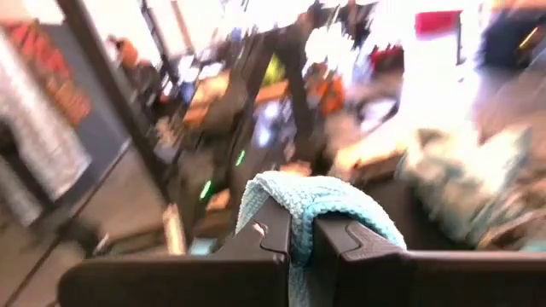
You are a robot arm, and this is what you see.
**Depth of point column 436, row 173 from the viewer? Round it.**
around 49 cm

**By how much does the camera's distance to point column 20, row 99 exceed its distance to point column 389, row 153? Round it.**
around 142 cm

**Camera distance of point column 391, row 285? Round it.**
around 4 cm

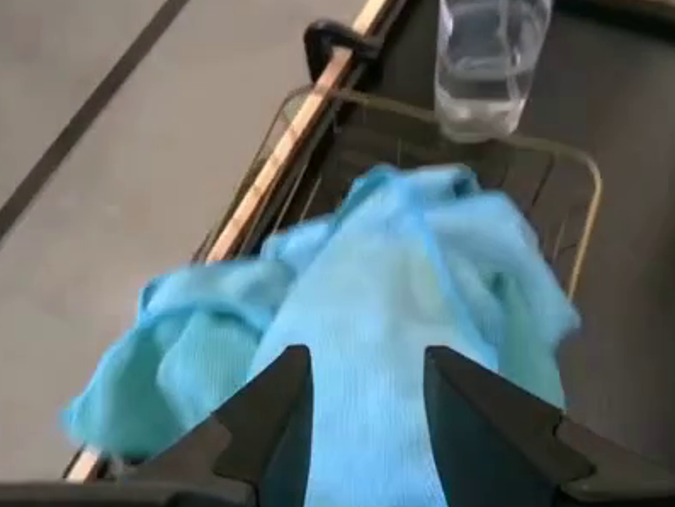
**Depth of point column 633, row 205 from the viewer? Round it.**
around 46 cm

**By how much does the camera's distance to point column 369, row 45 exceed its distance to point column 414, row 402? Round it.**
around 27 cm

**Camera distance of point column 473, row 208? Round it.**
around 31 cm

